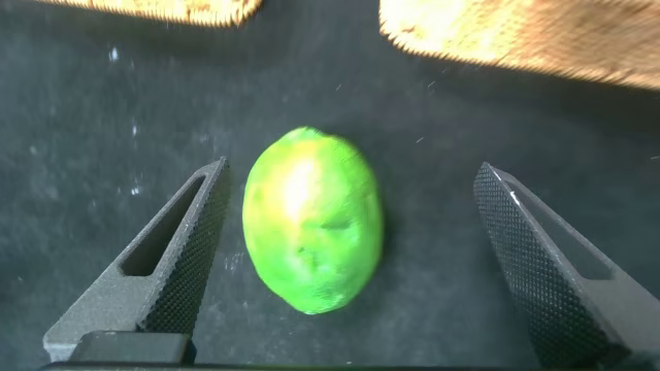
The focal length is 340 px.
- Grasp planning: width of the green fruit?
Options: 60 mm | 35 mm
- 60 mm
